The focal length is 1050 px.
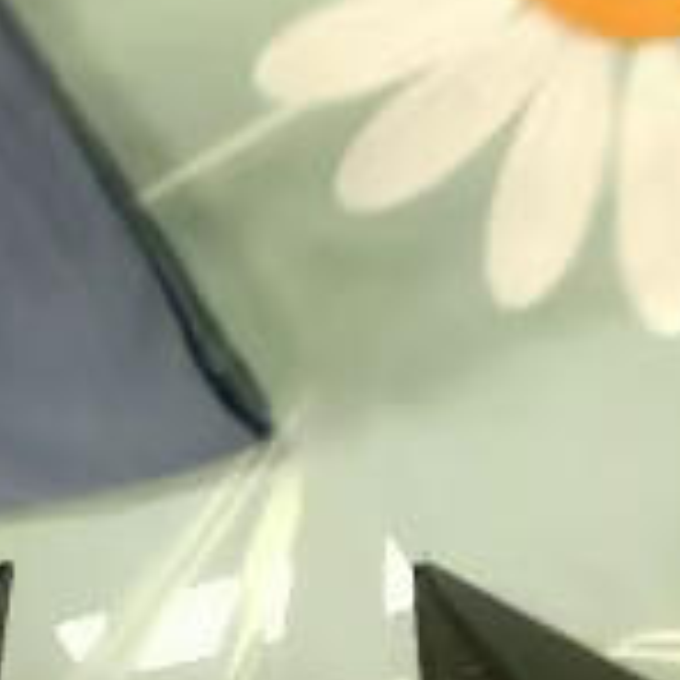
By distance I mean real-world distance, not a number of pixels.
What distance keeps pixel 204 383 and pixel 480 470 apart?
0.057 m

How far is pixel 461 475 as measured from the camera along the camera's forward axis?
0.205 metres

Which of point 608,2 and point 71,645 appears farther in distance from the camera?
point 71,645

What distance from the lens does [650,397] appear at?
187 millimetres

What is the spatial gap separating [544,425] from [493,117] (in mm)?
57

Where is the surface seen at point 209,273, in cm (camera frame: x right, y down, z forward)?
(-2.5, -1.3, 20.0)

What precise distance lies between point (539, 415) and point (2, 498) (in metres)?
0.130

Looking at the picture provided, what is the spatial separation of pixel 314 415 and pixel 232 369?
0.019 metres

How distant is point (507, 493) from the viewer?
0.204 m

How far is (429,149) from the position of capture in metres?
0.177

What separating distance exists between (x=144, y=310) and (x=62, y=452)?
0.153ft

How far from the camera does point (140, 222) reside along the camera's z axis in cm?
19.9

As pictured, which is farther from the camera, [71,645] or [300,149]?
[71,645]

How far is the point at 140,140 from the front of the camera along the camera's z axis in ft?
0.625

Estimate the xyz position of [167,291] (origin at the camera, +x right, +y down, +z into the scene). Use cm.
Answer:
(-3.3, -0.9, 20.3)

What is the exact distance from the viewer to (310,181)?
7.29 inches

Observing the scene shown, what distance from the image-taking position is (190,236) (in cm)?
19.7

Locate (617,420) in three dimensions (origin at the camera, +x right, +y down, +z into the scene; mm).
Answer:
(48, 14, 190)

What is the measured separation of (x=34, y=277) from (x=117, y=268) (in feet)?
0.066

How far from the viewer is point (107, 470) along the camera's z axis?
0.759 ft
